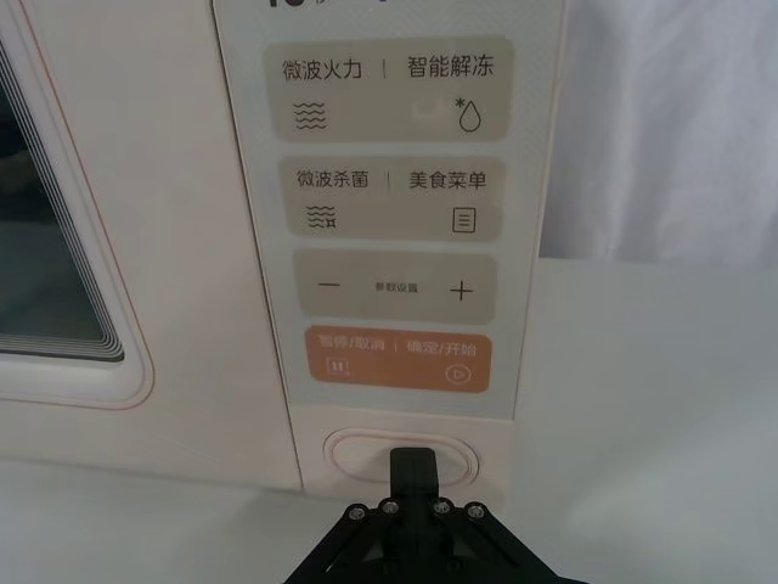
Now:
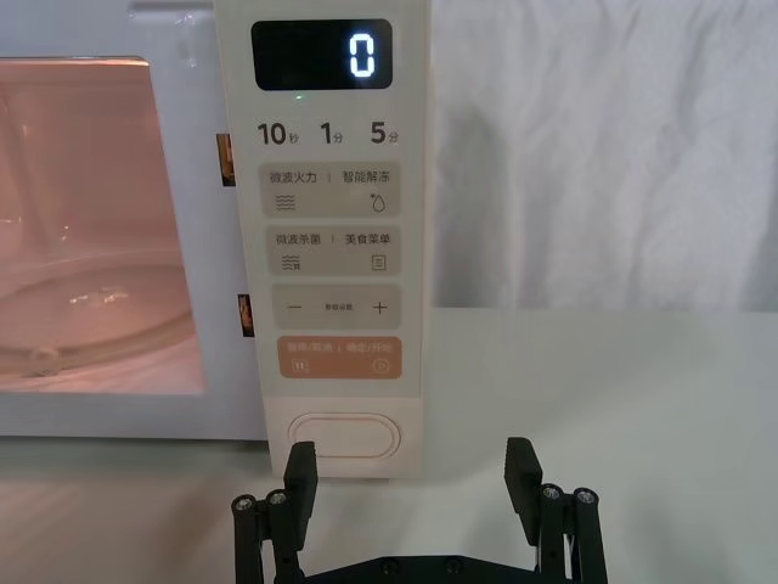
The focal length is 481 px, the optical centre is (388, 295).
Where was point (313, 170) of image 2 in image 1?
[355, 57]
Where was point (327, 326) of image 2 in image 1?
[378, 315]
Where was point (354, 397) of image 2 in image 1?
[415, 412]
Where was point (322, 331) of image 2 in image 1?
[371, 322]
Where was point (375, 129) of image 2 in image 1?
out of view
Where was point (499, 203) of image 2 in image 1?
[604, 125]
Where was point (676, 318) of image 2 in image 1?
out of view
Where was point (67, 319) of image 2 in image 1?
hidden
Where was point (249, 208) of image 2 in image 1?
[252, 127]
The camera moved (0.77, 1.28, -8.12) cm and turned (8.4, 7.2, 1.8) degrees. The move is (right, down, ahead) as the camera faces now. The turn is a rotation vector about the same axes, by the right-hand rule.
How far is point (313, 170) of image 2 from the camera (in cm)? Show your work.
Same point in image 1: (355, 57)
Lens distortion: small
Corrected for the turn = (355, 57) rotated by (-8.4, -7.2, -1.8) degrees = (291, 138)
Parallax in y = 138 - 170 = -32 px
Pixels from centre = 138 - 295 = -157 px
Depth = (focal length * move down - pixels from centre * move ahead) / parallax = (481 * 1.28 - (-157) * (-8.12)) / (-32) = (615.68 - 1274.84) / (-32) = -659.16 / (-32) = 20.6 cm
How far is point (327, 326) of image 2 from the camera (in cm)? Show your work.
Same point in image 1: (378, 315)
Lens distortion: small
Corrected for the turn = (378, 315) rotated by (-8.4, -7.2, -1.8) degrees = (318, 389)
Parallax in y = 389 - 326 = 63 px
Pixels from centre = 389 - 295 = 94 px
Depth = (focal length * move down - pixels from centre * move ahead) / parallax = (481 * 1.28 - 94 * (-8.12)) / 63 = (615.68 - (-763.28)) / 63 = 1378.96 / 63 = 21.9 cm
